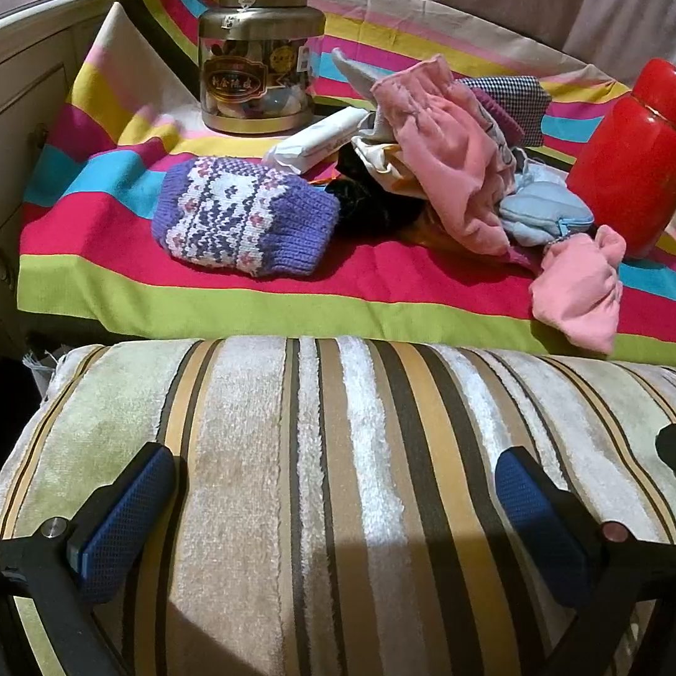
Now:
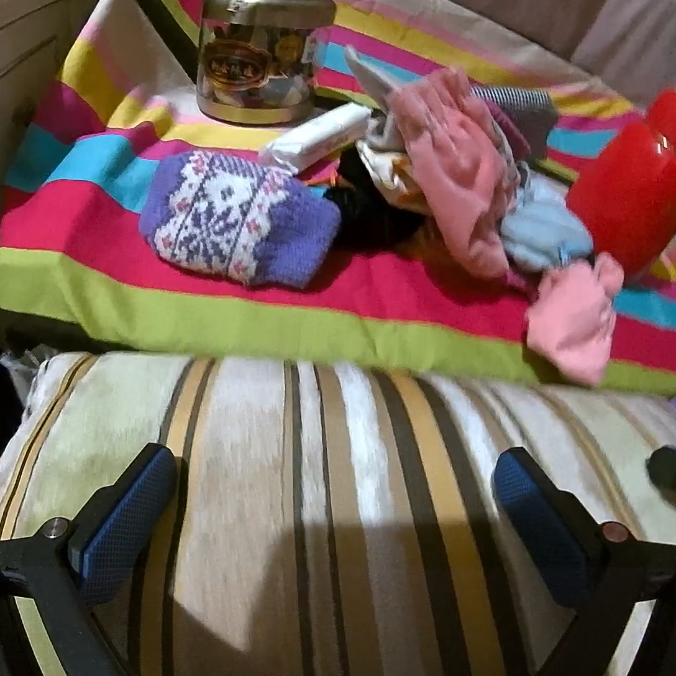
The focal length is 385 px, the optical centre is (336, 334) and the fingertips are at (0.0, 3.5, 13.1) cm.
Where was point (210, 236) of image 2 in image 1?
[217, 232]
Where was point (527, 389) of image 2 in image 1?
[534, 356]
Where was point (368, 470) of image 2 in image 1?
[365, 425]
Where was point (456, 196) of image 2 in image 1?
[446, 175]
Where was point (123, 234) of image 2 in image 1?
[138, 238]
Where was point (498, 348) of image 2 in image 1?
[507, 324]
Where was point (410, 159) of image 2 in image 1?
[399, 145]
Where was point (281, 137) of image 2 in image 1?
[283, 142]
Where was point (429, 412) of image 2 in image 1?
[429, 373]
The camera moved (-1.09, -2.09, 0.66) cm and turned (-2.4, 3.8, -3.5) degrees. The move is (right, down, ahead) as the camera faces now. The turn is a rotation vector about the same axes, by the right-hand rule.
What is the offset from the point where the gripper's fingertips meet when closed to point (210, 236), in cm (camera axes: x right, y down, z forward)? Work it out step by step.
Match in image 1: (217, 232)
Lens distortion: small
Without the rotation = (217, 232) rotated by (2.4, -3.8, 3.5) degrees = (194, 204)
Shift in y = 204 - 236 = -32 px
Pixels from centre = 204 - 334 = -130 px
Depth = (focal length · move down - pixels from centre · move ahead) / shift = (385 · (-2.09) - (-130) · 0.66) / (-32) = (-804.65 - (-85.8)) / (-32) = -718.85 / (-32) = 22.5 cm
Right of the camera ≈ -7.8 cm
Down from the camera ≈ -6.1 cm
Offset = (right, down, depth) - fingertips = (-7.8, -6.1, 22.5) - (0.0, 3.5, 13.1) = (-7.8, -9.6, 9.4) cm
If I closed now, would that point be between the fingertips? no
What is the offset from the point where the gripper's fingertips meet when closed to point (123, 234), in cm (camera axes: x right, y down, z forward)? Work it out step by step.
Match in image 1: (138, 238)
Lens distortion: large, but it has little effect on this depth
Without the rotation = (138, 238) rotated by (2.4, -3.8, 3.5) degrees = (109, 203)
Shift in y = 203 - 234 = -31 px
Pixels from centre = 203 - 334 = -131 px
Depth = (focal length · move down - pixels from centre · move ahead) / shift = (385 · (-2.09) - (-131) · 0.66) / (-31) = (-804.65 - (-86.46)) / (-31) = -718.19 / (-31) = 23.2 cm
Right of the camera ≈ -14.8 cm
Down from the camera ≈ -6.9 cm
Offset = (right, down, depth) - fingertips = (-14.8, -6.9, 23.2) - (0.0, 3.5, 13.1) = (-14.8, -10.4, 10.1) cm
If I closed now, would that point be between the fingertips? no
